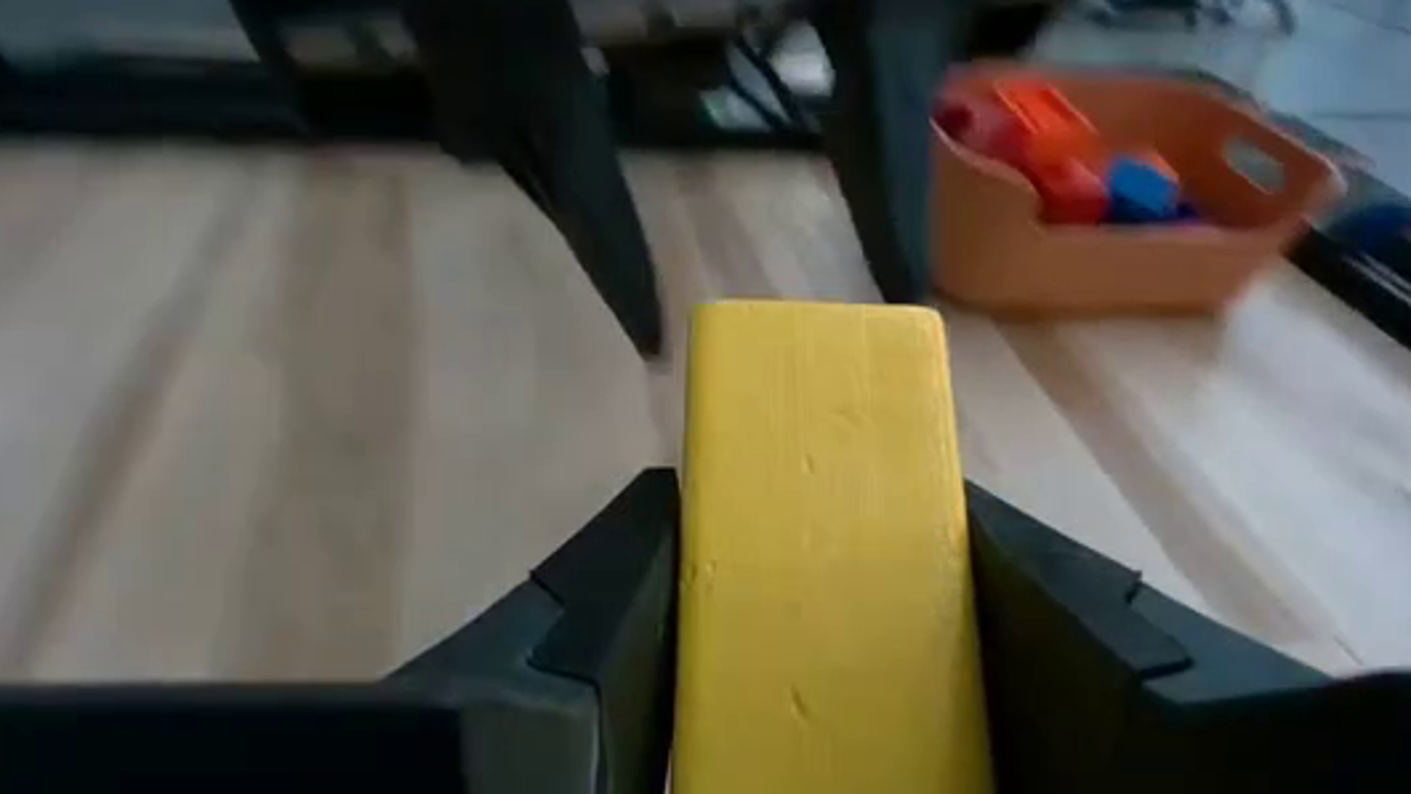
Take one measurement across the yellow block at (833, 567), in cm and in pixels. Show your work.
Actual span ≈ 2.9 cm
Endpoints: (682, 567), (970, 567)
Span in pixels = 970 - 682 = 288 px
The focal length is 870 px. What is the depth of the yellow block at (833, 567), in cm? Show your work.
Distance from the camera = focal length × actual span / span in pixels = 870 × 2.9 / 288 = 8.8 cm
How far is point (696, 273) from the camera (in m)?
0.429
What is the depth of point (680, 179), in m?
0.511
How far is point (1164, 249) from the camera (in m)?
0.418
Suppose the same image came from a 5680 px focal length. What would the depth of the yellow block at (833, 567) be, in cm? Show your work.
Distance from the camera = focal length × actual span / span in pixels = 5680 × 2.9 / 288 = 57.2 cm
